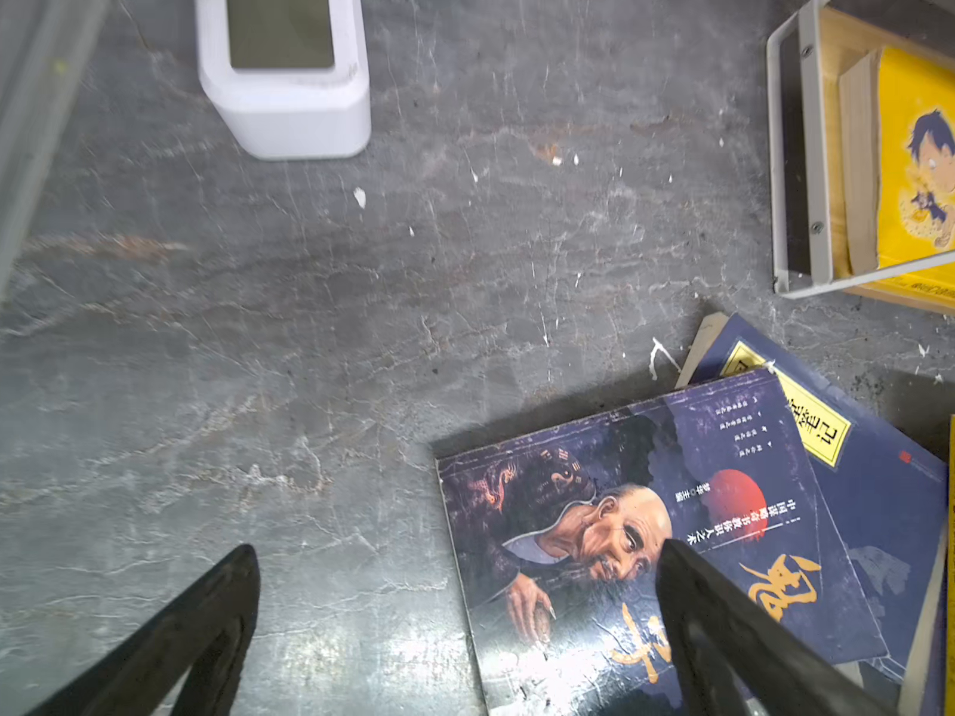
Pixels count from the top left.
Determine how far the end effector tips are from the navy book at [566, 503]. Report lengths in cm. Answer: 14.1 centimetres
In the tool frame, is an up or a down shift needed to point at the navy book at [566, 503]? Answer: down
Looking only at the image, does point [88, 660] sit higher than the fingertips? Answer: no
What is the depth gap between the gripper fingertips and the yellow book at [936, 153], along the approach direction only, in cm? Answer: 22.9 centimetres
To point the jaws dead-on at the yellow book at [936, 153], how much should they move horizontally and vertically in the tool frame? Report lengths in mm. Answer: 325 millimetres right, 72 millimetres up
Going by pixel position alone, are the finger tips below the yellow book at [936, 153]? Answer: yes
